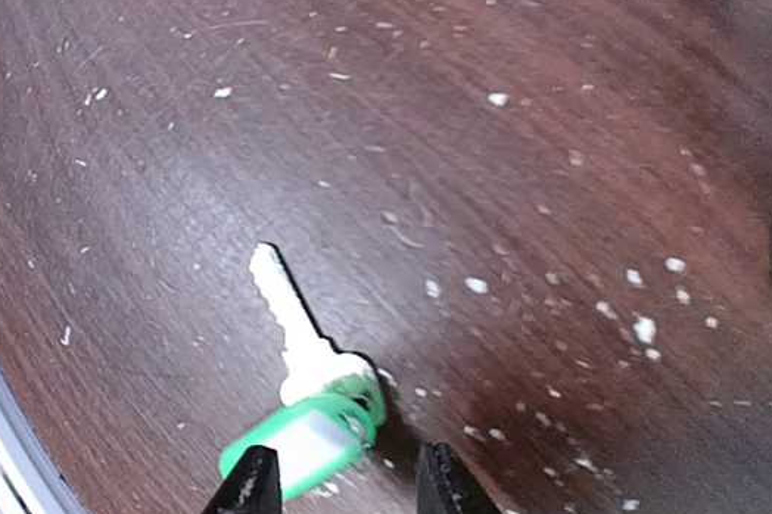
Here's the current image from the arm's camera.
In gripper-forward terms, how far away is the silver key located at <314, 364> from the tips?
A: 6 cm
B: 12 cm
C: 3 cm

C

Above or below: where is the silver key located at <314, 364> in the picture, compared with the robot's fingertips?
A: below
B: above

B

